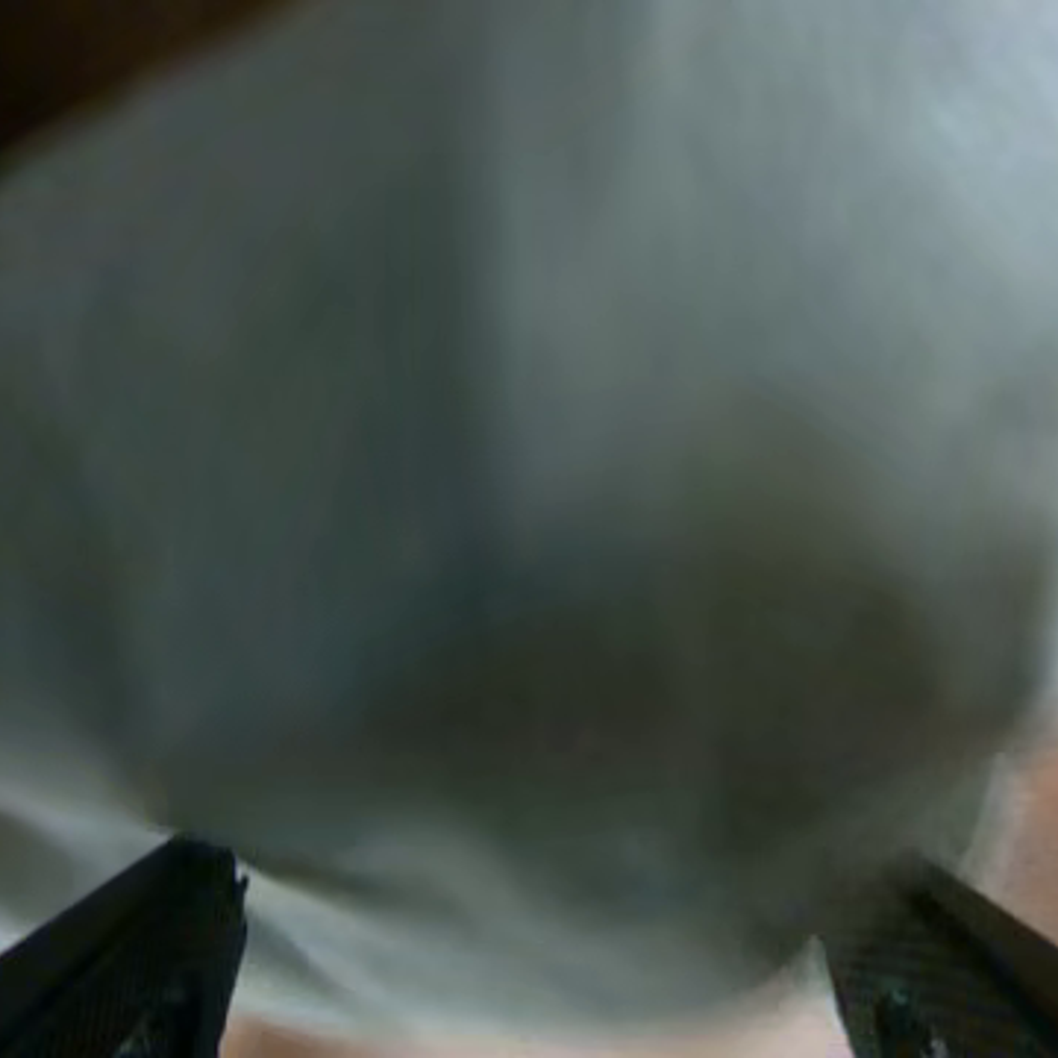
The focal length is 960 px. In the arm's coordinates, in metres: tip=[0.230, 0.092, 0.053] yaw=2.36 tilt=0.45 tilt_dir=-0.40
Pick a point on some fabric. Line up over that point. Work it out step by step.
Fabric: at (468, 486)
Going straight down, the gripper lands at: (685, 592)
Offset right in the picture ≈ -0.032 m
Offset up in the picture ≈ 0.011 m
Picture right, in the arm's axes = (cos(yaw), sin(yaw)) = (cos(2.36), sin(2.36)) = (-0.710, 0.704)
Picture up, in the arm's axes = (-sin(yaw), cos(yaw)) = (-0.704, -0.710)
Move = offset right × picture right + offset up × picture up = -0.032 × (-0.710, 0.704) + 0.011 × (-0.704, -0.710) = (0.015, -0.030) m
Target = tip + move = (0.230, 0.092) + (0.015, -0.030) = (0.245, 0.062) m
Distance to move = √(0.015² + (-0.030)²) = 0.034 m
Lined up already (within 0.02 m)? 0.034 ≥ 0.02, so no
